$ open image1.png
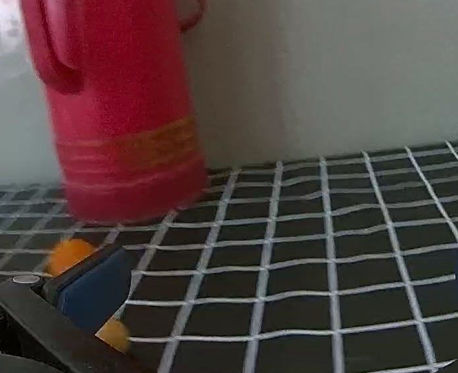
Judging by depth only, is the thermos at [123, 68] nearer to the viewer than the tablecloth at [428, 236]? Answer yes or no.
no

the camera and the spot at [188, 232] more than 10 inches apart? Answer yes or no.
yes

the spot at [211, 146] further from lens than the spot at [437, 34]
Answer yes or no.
yes

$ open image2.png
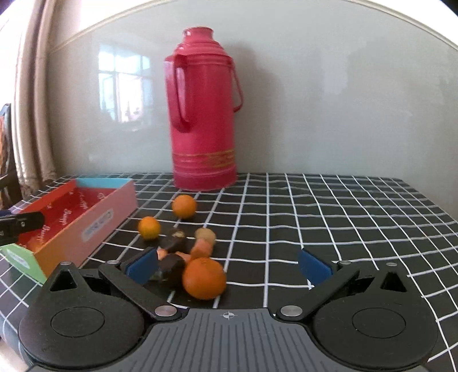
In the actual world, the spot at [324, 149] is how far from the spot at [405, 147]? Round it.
Approximately 11 inches.

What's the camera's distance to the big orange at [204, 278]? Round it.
The camera is 7 inches from the big orange at [204, 278].

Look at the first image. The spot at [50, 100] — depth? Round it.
The camera is 17 inches from the spot at [50, 100].

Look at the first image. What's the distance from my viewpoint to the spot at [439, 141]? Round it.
21 inches.

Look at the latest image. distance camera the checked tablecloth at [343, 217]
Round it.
13 inches or so.

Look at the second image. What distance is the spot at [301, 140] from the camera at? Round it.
About 20 inches.

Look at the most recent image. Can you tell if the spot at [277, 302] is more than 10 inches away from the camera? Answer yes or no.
no

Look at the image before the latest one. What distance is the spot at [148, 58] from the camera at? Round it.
17 inches from the camera.

